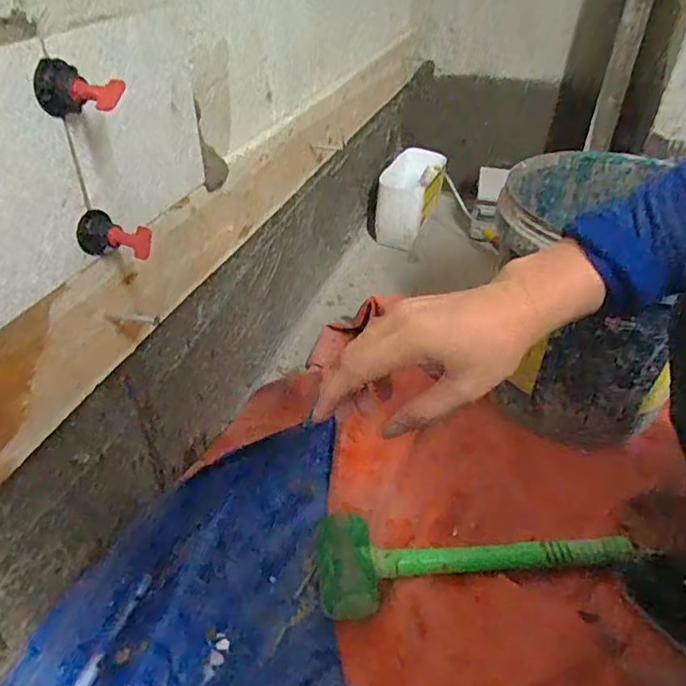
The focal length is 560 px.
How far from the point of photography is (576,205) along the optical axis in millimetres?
898

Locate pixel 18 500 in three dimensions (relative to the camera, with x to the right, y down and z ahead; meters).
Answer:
(-0.253, 0.122, 0.436)

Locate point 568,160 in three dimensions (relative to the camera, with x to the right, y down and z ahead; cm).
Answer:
(33.5, -27.2, 83.0)

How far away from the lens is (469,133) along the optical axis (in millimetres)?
1558

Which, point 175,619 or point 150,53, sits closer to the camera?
point 150,53

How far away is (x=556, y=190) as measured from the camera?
0.88 metres

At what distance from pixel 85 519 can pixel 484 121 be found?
138.4 centimetres

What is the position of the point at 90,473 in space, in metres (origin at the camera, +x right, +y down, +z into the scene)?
(-0.230, 0.118, 0.509)

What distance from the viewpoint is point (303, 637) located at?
0.58 m

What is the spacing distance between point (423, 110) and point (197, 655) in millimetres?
1319

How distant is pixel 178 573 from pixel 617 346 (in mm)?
571

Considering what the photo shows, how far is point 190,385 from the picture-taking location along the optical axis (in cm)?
65.6

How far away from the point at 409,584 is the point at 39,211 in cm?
51.6

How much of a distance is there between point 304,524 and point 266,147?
45.3cm

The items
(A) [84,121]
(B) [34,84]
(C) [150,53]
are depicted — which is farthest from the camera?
(C) [150,53]

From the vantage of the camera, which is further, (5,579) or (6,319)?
(5,579)

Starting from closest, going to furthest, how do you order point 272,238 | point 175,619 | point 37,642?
1. point 37,642
2. point 175,619
3. point 272,238

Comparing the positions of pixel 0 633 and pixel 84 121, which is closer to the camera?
pixel 84 121

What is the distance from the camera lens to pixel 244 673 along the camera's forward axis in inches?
22.19

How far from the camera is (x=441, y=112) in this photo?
4.884 feet

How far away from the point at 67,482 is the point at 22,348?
164mm

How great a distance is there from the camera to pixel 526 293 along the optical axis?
0.36 meters

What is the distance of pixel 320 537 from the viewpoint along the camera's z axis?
0.67m
